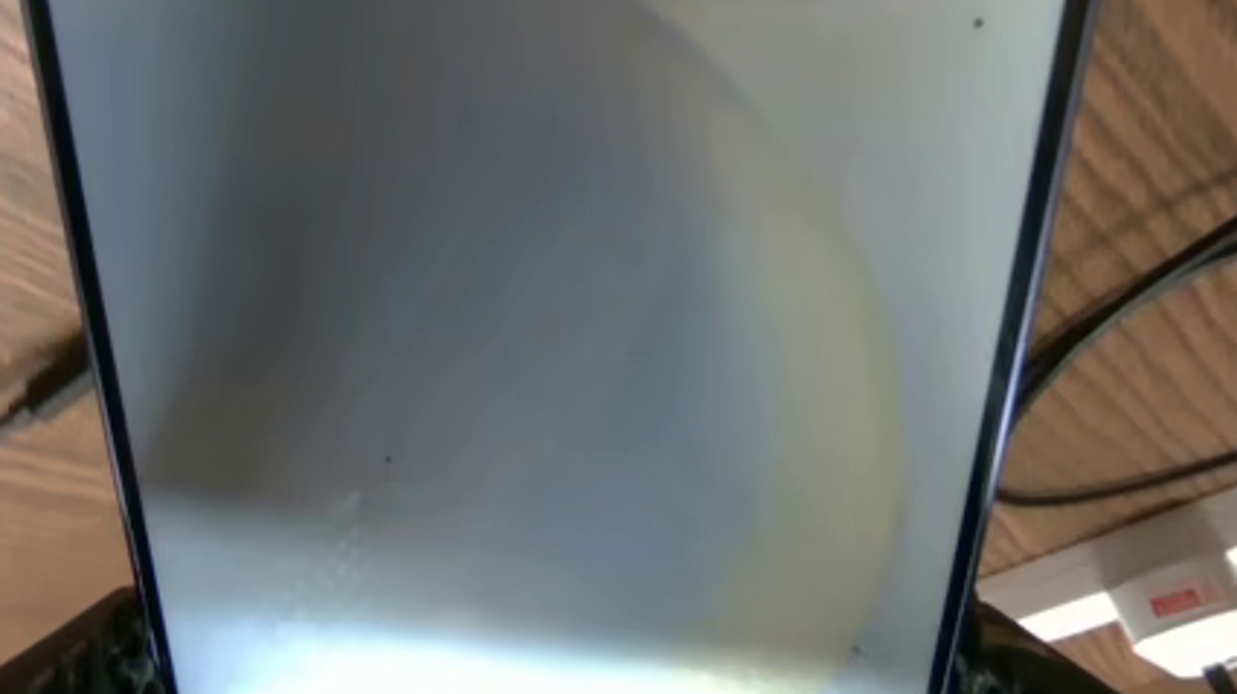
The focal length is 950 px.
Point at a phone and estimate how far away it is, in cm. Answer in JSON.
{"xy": [556, 76], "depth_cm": 6.8}
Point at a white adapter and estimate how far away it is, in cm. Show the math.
Position in the image: (1157, 579)
Edges: (1166, 511), (1221, 664)
Span in the image = sqrt((1221 - 1166)^2 + (664 - 511)^2) = 163 px
Real span: about 6.5 cm
Depth = focal length * real span / span in the image = 950 * 6.5 / 163 = 37.9 cm
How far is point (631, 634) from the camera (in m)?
0.09
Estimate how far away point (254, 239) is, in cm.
7.5
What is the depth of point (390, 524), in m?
0.08
